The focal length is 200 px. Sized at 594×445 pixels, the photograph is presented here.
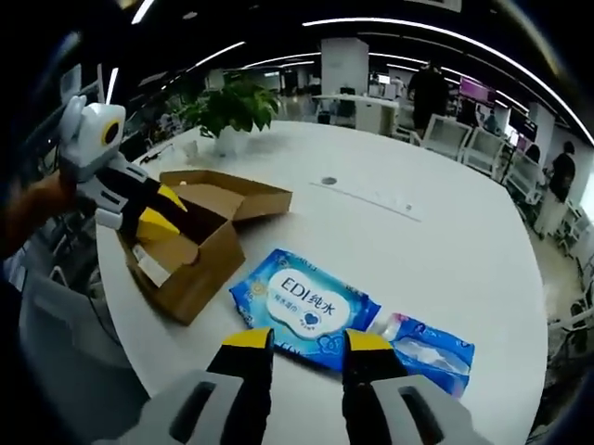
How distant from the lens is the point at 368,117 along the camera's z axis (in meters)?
2.505

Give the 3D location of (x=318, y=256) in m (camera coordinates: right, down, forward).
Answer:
(0.021, 0.031, 0.324)

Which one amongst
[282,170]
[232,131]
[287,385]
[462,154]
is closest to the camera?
[287,385]

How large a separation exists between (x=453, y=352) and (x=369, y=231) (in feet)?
0.862

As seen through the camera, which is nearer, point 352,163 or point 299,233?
point 299,233

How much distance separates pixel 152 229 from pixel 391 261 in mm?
337

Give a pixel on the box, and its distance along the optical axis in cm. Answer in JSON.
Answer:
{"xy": [200, 277], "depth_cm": 23.9}

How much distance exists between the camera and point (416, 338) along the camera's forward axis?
165 mm

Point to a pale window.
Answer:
[430,353]

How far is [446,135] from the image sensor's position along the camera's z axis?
4.315ft

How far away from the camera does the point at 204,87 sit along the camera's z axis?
13.508 feet

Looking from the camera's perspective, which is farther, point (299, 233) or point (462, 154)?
point (462, 154)

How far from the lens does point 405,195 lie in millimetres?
449

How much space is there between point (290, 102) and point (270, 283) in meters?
5.480

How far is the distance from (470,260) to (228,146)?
0.825 metres

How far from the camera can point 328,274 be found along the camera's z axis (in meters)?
0.256

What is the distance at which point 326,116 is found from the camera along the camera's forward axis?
3.487 m

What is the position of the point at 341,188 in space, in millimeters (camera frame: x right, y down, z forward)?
(86, -121, 470)

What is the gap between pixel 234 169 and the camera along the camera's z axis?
0.585m
